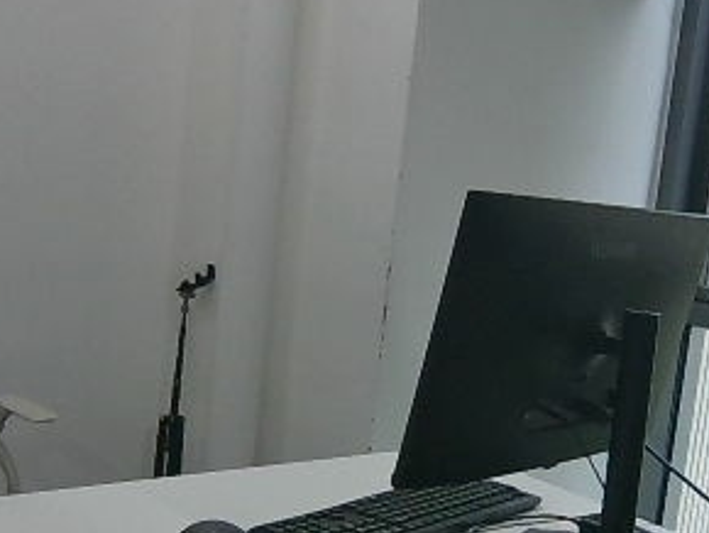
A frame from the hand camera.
[INFO] the surface at x=666, y=321 depth estimate: 4.7 ft
[INFO] far object the surface at x=641, y=392 vs the surface at x=343, y=52: The surface at x=343, y=52
[INFO] distance between the surface at x=666, y=321 and the surface at x=343, y=52: 4.5 ft
[INFO] deeper of the surface at x=314, y=375 and the surface at x=397, y=512: The surface at x=314, y=375
